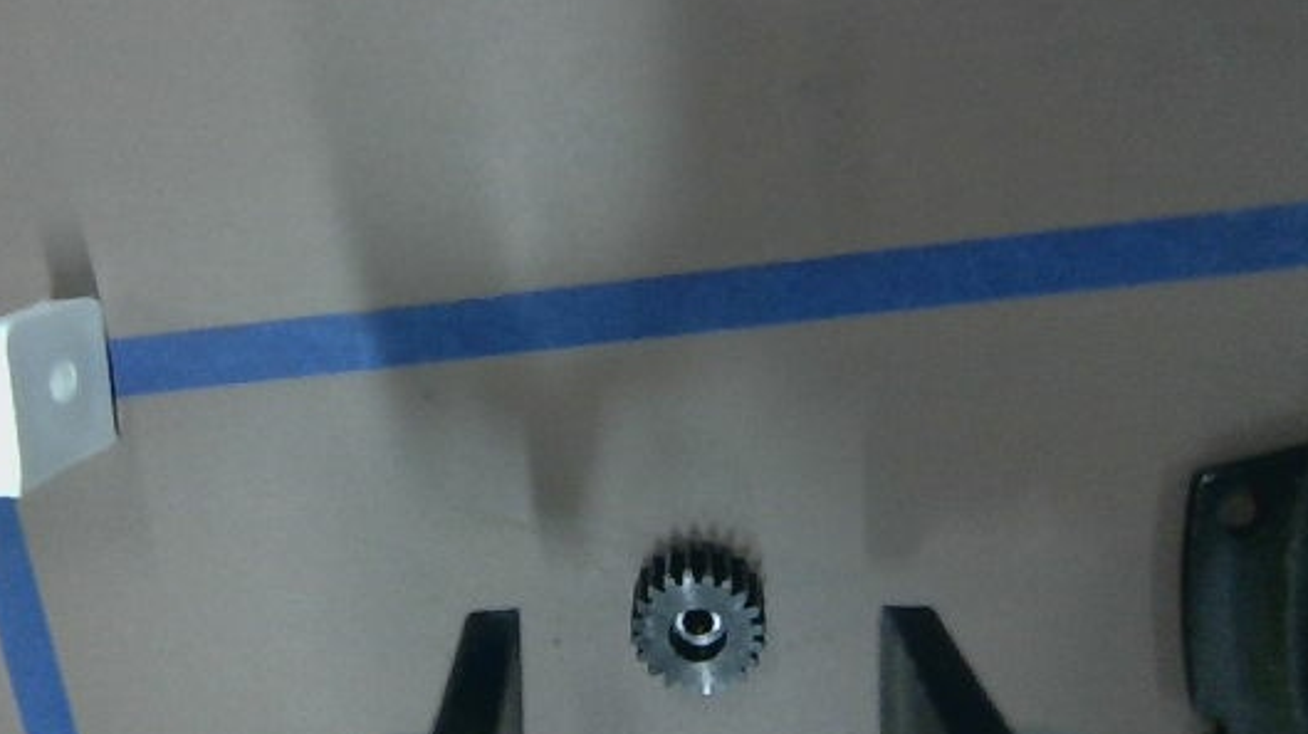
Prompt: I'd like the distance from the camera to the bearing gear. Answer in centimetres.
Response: 18 centimeters.

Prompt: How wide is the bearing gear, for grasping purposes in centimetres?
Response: 2 centimeters.

